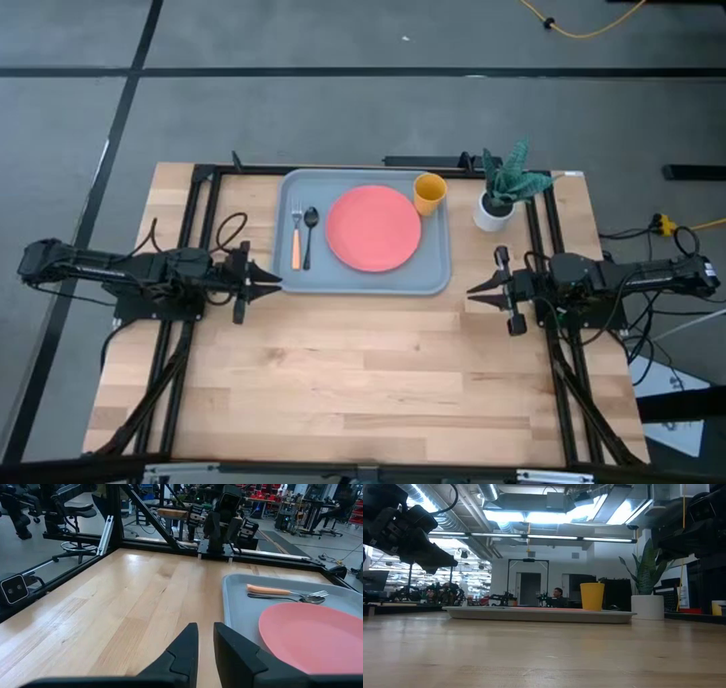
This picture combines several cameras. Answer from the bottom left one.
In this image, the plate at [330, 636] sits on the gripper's right.
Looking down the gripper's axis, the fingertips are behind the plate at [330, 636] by 22.1 cm.
